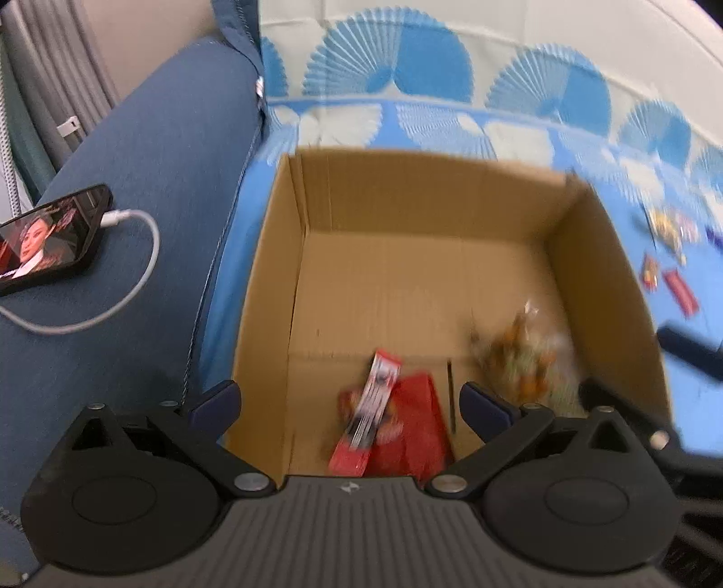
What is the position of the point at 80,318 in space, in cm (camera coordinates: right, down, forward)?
(-17.0, 1.0, 15.9)

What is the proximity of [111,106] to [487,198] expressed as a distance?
35.26 inches

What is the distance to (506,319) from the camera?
29.0 cm

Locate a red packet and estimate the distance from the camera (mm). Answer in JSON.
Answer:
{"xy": [418, 430], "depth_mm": 235}

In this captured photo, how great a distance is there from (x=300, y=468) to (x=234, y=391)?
12.9cm

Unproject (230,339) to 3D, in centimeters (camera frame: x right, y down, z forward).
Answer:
(-11.7, 3.5, 30.6)

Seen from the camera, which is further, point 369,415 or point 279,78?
point 279,78

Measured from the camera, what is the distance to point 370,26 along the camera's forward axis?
14.61 inches

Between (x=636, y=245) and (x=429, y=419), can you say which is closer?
(x=429, y=419)

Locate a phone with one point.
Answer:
(50,240)

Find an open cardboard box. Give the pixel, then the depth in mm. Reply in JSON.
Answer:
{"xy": [429, 199], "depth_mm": 289}

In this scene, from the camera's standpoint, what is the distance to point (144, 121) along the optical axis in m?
0.262

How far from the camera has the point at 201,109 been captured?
30.3 centimetres

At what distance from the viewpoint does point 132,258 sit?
0.624ft

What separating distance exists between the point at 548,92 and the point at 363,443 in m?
0.602

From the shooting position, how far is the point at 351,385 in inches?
10.32

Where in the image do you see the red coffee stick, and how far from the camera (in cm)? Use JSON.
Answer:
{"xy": [375, 407], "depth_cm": 23.8}

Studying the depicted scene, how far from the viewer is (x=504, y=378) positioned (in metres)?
0.245

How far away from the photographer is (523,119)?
0.471 meters

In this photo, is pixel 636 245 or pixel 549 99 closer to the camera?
pixel 636 245

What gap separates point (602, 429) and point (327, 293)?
0.251 meters
